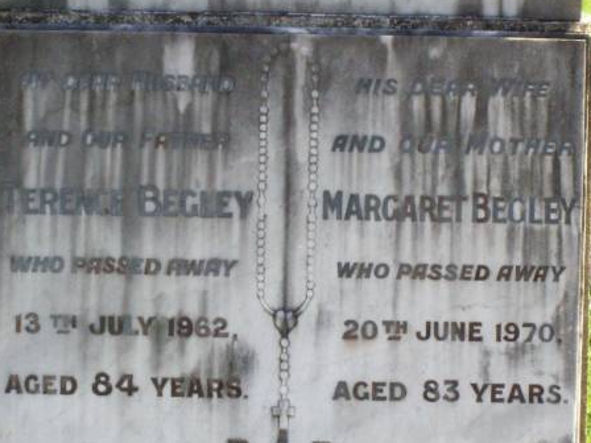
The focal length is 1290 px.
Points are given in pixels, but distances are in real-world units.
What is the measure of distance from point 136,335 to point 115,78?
0.68 m

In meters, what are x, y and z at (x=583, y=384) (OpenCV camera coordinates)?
(0.78, 0.44, 3.47)

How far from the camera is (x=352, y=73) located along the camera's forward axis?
3343 mm

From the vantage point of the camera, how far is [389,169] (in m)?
3.36

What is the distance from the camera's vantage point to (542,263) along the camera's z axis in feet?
11.0

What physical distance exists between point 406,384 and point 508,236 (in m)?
0.48

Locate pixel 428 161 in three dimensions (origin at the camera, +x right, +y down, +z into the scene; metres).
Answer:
(0.35, -0.16, 3.35)

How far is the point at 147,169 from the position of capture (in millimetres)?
3380

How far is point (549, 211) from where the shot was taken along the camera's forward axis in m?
3.35

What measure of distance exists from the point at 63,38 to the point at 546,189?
4.32ft

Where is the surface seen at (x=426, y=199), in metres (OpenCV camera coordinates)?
(0.34, -0.06, 3.36)

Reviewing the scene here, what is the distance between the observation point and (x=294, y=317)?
339 centimetres

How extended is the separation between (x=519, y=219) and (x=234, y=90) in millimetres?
816

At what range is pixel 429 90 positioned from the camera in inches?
132

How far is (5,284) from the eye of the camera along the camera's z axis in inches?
134

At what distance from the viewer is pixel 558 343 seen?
11.1 ft

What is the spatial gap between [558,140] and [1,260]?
1492 mm

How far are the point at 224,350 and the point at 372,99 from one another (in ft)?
2.52
